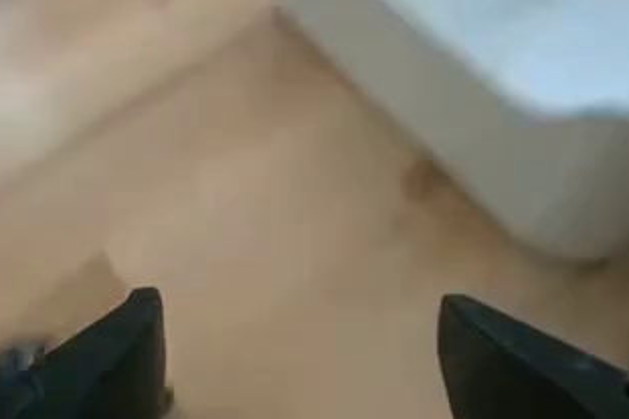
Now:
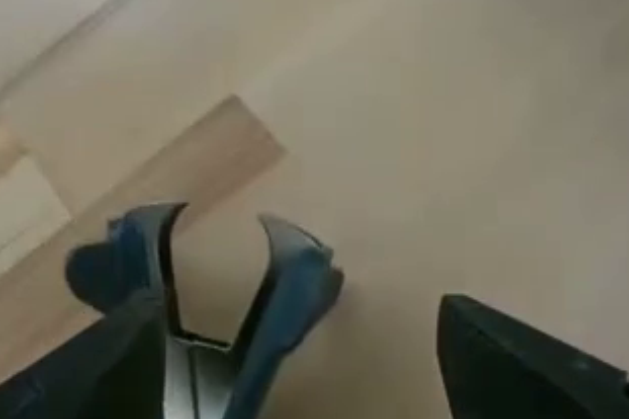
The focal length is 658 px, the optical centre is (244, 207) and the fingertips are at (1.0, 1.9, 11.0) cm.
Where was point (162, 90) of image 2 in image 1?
[47, 244]
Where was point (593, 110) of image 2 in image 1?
[355, 276]
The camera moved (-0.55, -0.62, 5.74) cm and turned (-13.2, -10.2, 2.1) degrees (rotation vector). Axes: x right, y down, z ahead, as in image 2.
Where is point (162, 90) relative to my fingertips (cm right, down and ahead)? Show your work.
Match in image 1: (47, 244)
Lens distortion: small
Corrected for the turn = (47, 244) rotated by (13.2, 10.2, -2.1) degrees = (167, 97)
Shift in y = 97 - 90 = 7 px, too small to triangulate
Estimated depth ~ 17.8 cm
Right of the camera = (x - centre x) * depth / focal length = (162 - 244) * 17.8 / 658 = -2.2 cm
Down from the camera = (y - centre y) * depth / focal length = (90 - 207) * 17.8 / 658 = -3.2 cm
Offset = (right, down, depth) - fingertips = (-2.2, -3.2, 17.8) - (1.0, 1.9, 11.0) = (-3.2, -5.1, 6.8) cm
Between the fingers? no
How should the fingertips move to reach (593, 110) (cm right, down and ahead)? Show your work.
Match in image 1: (355, 276)
Lens distortion: small
Corrected for the turn = (355, 276) rotated by (13.2, 10.2, -2.1) degrees = (481, 116)
Shift in x = 481 - 593 = -112 px
Pixels from centre = 481 - 244 = 237 px
Depth = (focal length * move right - pixels from centre * move ahead) / shift = (658 * (-0.55) - 237 * 5.74) / (-112) = (-361.9 - 1360.38) / (-112) = -1722.28 / (-112) = 15.4 cm
Right of the camera = (x - centre x) * depth / focal length = (593 - 244) * 15.4 / 658 = 8.2 cm
Down from the camera = (y - centre y) * depth / focal length = (110 - 207) * 15.4 / 658 = -2.3 cm
Offset = (right, down, depth) - fingertips = (8.2, -2.3, 15.4) - (1.0, 1.9, 11.0) = (7.2, -4.2, 4.4) cm
Between the fingers? no
